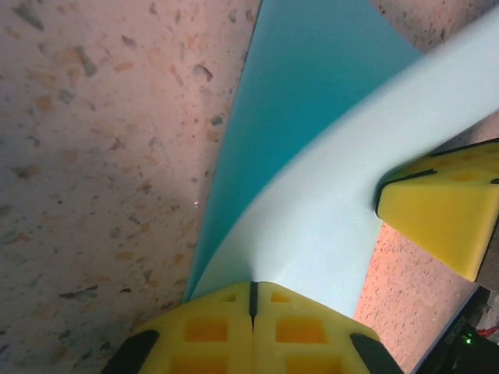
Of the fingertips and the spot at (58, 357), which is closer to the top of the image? the fingertips
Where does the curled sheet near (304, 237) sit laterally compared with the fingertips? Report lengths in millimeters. right: 17
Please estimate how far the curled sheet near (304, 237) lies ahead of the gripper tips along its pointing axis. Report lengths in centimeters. 1.7
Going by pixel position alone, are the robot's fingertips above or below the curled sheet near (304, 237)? below
